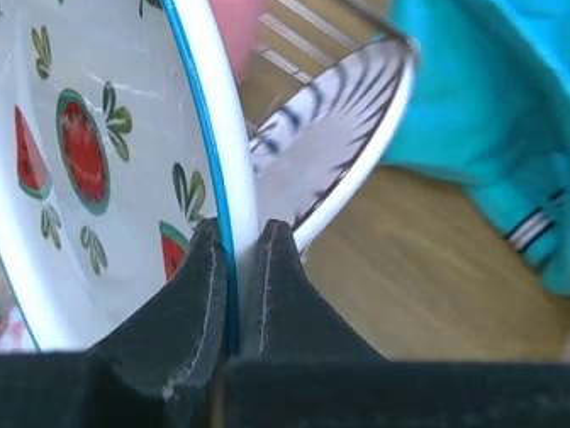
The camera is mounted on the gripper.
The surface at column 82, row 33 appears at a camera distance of 18.8cm.
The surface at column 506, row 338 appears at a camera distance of 51.3cm.
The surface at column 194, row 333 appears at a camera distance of 8.7cm.
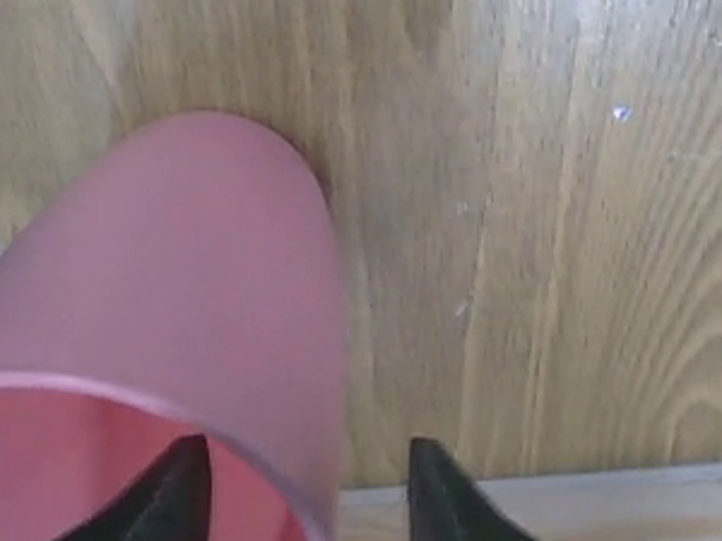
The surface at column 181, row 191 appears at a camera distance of 17.1cm.
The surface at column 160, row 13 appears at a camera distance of 20.8cm.
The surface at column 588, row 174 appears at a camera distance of 22.8cm.
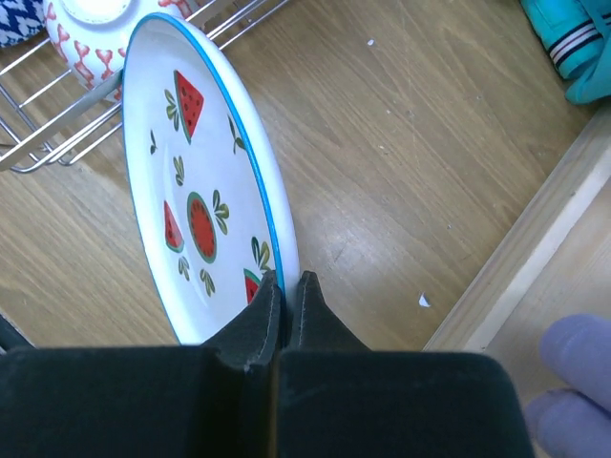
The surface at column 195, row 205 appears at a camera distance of 21.4cm.
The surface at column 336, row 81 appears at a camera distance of 33.9cm.
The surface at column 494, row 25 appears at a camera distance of 34.8cm.
